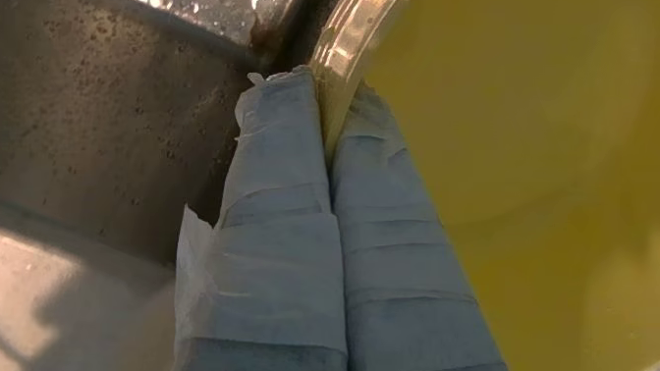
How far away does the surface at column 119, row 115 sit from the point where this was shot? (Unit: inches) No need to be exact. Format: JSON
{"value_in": 13}
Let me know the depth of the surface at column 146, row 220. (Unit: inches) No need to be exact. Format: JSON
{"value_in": 12}
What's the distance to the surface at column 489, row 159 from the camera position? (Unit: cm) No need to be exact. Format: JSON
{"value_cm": 19}
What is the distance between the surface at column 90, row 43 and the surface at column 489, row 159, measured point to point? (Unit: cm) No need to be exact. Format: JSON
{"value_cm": 26}
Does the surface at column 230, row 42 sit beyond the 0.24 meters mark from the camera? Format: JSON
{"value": true}
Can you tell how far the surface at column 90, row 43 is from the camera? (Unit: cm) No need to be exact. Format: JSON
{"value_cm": 36}
